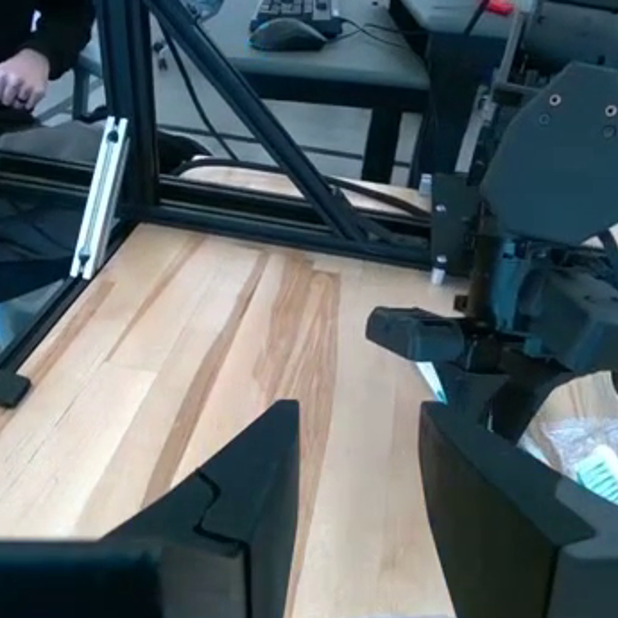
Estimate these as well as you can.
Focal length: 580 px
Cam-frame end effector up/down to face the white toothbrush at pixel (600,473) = down
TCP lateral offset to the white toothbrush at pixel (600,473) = right 10 centimeters
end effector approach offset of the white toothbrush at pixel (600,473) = 8 centimeters
